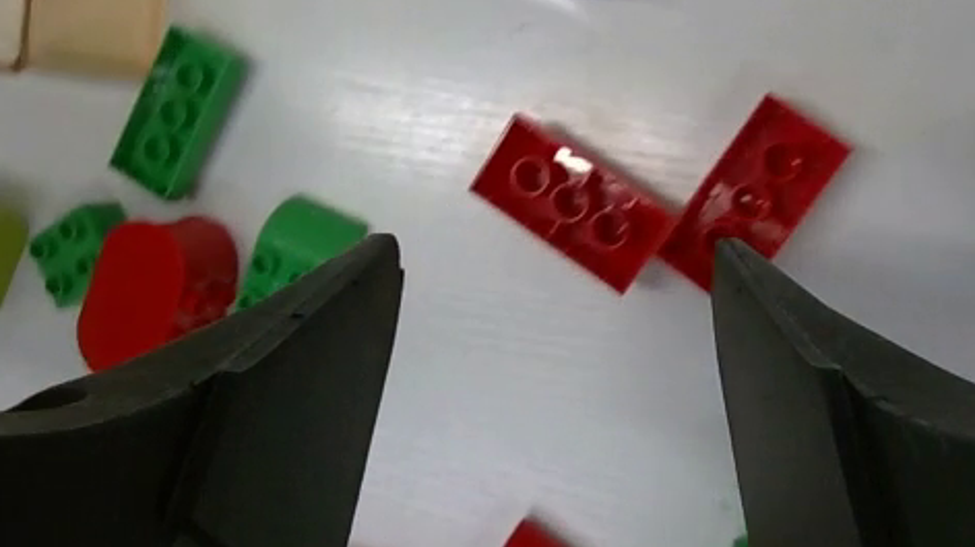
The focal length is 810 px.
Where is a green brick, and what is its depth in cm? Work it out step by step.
Location: (197, 77)
Opposite edges: (145, 187), (211, 42)
Size in the image = sqrt((211 - 145)**2 + (187 - 42)**2) = 159 px
Actual size ~ 6.3 cm
Depth = focal length * actual size / size in the image = 810 * 6.3 / 159 = 32.1 cm
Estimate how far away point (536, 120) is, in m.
0.292
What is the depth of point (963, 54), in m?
0.260
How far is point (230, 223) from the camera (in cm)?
32.0
